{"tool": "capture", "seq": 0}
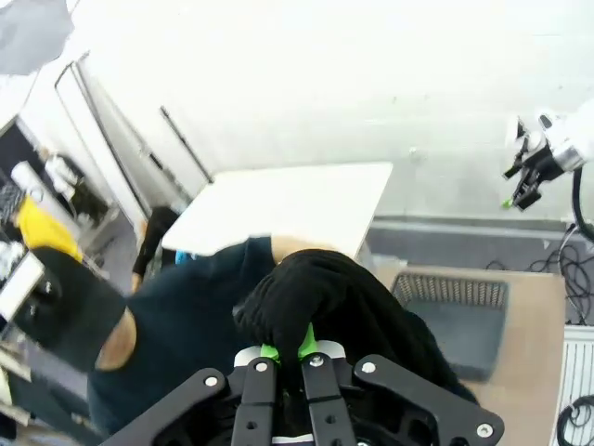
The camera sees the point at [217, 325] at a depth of 0.7 m.
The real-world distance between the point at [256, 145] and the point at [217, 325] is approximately 1.9 m.
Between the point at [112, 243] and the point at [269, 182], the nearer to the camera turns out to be the point at [269, 182].
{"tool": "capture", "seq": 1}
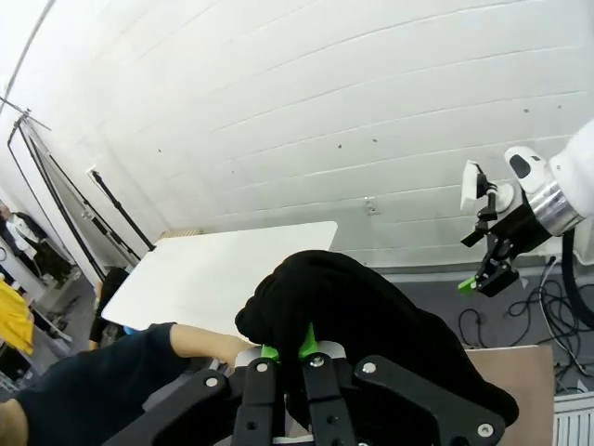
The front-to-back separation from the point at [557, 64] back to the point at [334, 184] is 0.8 m.
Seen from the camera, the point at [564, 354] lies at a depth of 1.2 m.
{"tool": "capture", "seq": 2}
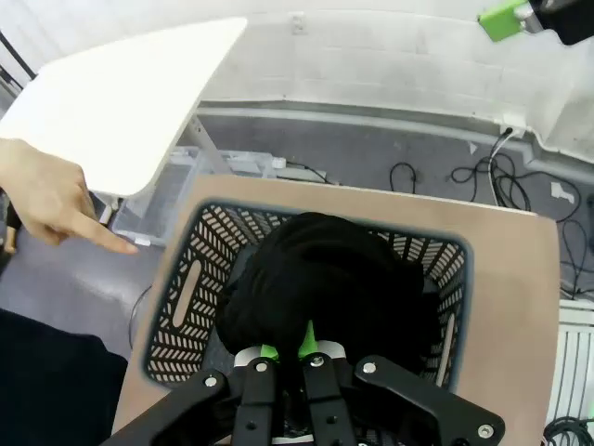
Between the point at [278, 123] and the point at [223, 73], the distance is 0.4 m.
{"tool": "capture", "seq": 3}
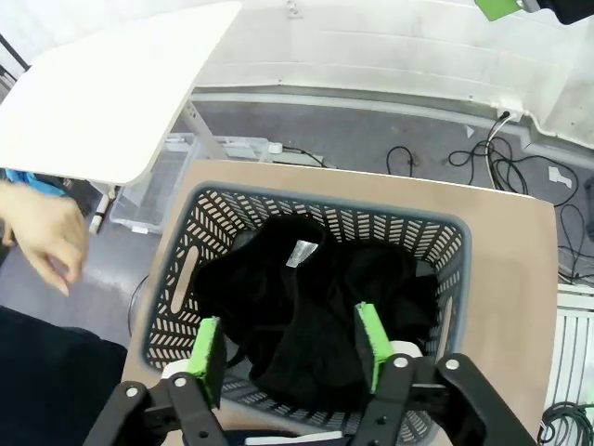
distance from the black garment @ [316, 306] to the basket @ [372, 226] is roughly 0.1 m
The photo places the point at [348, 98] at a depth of 1.6 m.
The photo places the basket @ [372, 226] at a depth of 0.3 m.
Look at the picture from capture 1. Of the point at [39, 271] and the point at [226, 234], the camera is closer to the point at [226, 234].
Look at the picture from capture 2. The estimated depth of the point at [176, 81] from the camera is 0.7 m.
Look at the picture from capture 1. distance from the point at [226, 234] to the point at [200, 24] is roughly 1.0 m
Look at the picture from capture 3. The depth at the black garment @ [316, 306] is 0.3 m.
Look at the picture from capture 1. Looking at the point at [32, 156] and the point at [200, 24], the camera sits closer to the point at [200, 24].
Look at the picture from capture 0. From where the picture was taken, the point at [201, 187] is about 3.3 m away.
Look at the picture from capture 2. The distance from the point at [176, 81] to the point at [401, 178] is 1.1 m.
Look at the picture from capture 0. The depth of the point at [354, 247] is 1.2 m.
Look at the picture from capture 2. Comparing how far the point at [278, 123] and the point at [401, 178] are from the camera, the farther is the point at [278, 123].
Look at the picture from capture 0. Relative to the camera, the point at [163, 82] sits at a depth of 2.3 m.
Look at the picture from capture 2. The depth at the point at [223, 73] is 1.6 m.
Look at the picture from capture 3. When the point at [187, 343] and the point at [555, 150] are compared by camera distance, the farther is the point at [555, 150].
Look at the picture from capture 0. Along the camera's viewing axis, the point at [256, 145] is 2.4 m out.
